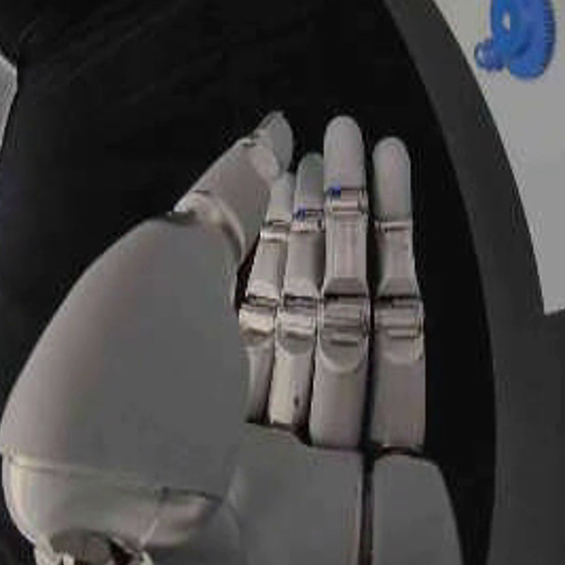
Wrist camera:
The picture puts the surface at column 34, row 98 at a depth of 99 centimetres.
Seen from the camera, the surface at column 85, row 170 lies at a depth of 83 centimetres.
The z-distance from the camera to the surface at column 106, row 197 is 80 centimetres.
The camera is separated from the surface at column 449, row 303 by 55 centimetres.
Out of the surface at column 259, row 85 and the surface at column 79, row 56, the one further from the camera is the surface at column 79, row 56.
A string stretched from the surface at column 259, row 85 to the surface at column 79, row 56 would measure 99 centimetres.
